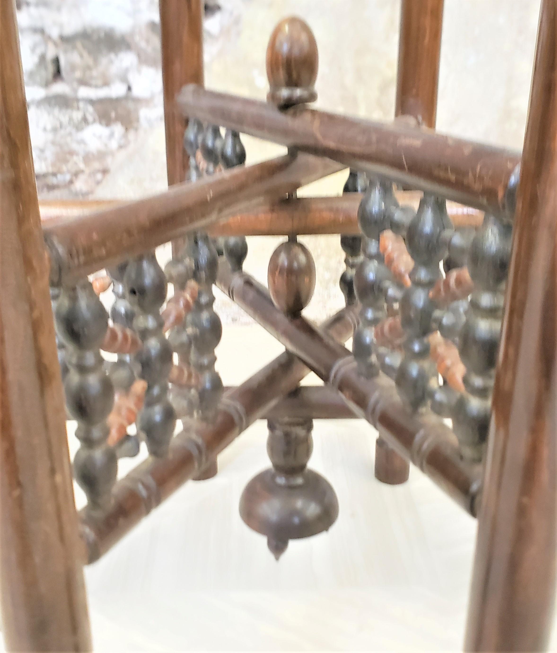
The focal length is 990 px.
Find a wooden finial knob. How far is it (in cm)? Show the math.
Position in the image: (291, 63)
Edges: (290, 105), (293, 16)
Size in the image = sqrt((293 - 290)**2 + (105 - 16)**2) = 89 px
Actual size ~ 6.3 cm
Distance from the camera = focal length * actual size / size in the image = 990 * 6.3 / 89 = 70.1 cm
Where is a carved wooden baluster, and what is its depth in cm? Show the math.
Position in the image: (289, 437)
Edges: (276, 557), (292, 236)
Size in the image = sqrt((292 - 276)**2 + (557 - 236)**2) = 321 px
Actual size ~ 26.6 cm
Distance from the camera = focal length * actual size / size in the image = 990 * 26.6 / 321 = 82.0 cm
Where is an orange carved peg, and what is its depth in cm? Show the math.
Position in the image: (125, 411)
Edges: (108, 444), (140, 378)
Size in the image = sqrt((140 - 108)**2 + (444 - 378)**2) = 73 px
Actual size ~ 4.5 cm
Distance from the camera = focal length * actual size / size in the image = 990 * 4.5 / 73 = 61.0 cm
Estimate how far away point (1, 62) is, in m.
0.477
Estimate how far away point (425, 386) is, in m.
0.620
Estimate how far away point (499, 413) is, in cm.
51.0
